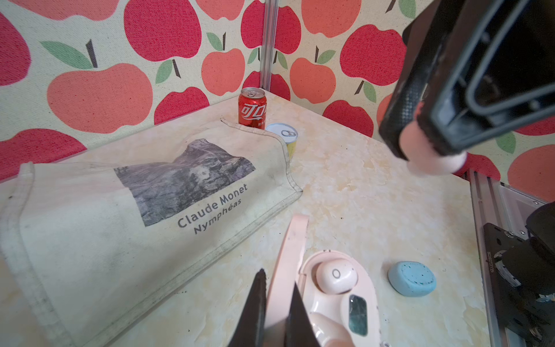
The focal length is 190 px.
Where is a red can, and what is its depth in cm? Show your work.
Pixel: (253, 95)
Opposite edges: (238, 107), (265, 108)
Apparent span = sqrt((265 - 238)^2 + (108 - 107)^2) = 27 px
Real span ≈ 6.0 cm
Distance = focal length * real span / apparent span = 190 * 6.0 / 27 = 42.2 cm
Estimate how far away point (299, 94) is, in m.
0.768
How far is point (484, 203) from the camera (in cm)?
44.8
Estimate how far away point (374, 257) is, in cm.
31.5
